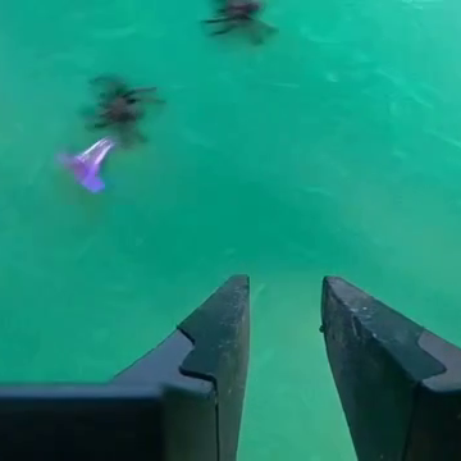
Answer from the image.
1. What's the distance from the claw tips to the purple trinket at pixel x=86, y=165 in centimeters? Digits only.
12.4
